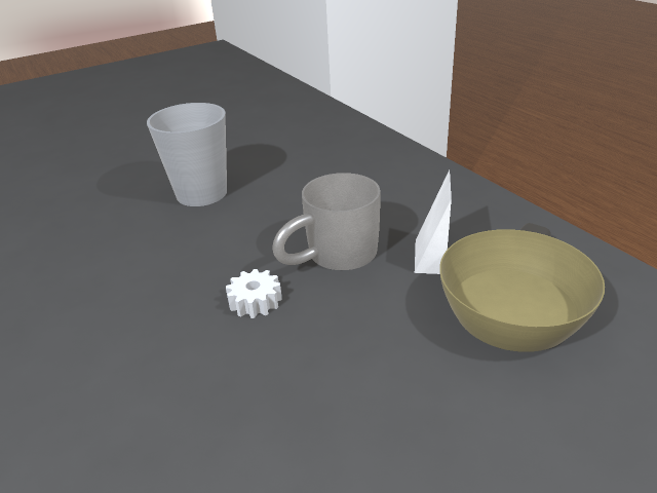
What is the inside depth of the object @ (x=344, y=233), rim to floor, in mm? 62 mm
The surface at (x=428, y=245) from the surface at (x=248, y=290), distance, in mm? 158 mm
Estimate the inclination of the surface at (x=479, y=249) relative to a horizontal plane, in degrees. 71 deg
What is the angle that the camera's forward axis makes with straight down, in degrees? 55 deg
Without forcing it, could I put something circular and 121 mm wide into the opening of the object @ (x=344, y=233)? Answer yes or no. no
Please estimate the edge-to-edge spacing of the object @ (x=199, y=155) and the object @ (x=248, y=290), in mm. 154 mm
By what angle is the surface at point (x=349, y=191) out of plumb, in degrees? 1 deg
